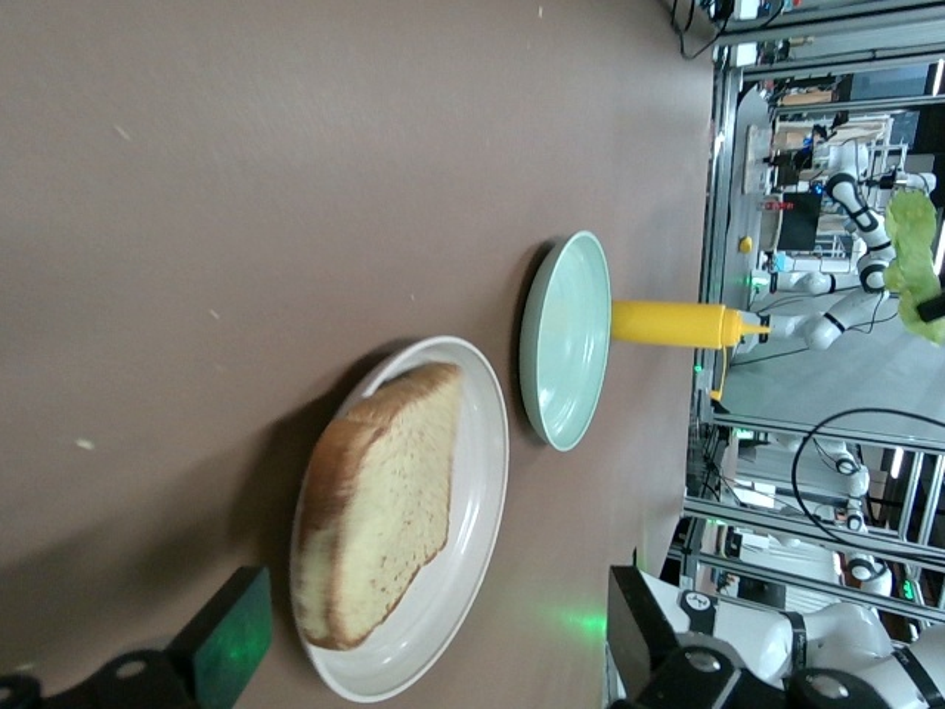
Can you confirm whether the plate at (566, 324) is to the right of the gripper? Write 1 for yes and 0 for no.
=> 1
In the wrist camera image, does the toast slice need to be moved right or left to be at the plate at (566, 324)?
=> Right
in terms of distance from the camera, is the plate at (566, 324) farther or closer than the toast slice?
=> Farther
